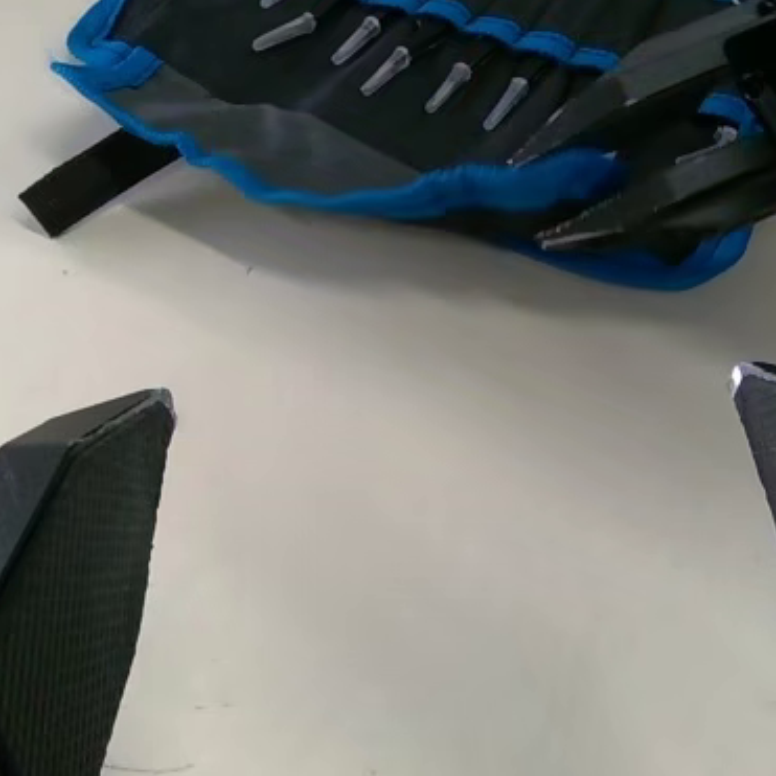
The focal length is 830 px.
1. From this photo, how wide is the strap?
0.017 m
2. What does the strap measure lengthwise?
0.041 m
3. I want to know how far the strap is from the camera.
0.239 m
